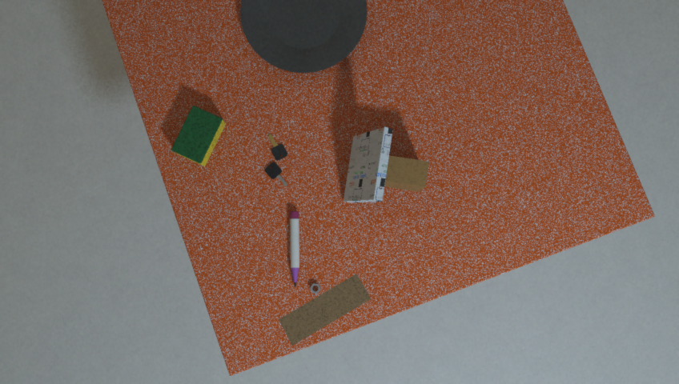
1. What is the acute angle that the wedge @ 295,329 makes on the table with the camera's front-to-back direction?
61 deg
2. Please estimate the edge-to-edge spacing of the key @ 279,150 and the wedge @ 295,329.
242 mm
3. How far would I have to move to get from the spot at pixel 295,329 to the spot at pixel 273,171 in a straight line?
277 mm
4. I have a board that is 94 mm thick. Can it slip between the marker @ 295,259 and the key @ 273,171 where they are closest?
no
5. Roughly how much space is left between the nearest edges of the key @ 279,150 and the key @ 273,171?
5 mm
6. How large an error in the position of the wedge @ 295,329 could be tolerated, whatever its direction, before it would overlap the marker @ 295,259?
34 mm
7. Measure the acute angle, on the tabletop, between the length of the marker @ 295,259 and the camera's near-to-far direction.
0 deg
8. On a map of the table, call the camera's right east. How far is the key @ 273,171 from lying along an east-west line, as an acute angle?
48 deg
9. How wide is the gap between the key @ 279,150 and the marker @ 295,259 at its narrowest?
95 mm
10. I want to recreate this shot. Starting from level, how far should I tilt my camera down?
84 deg
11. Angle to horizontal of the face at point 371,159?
67 deg
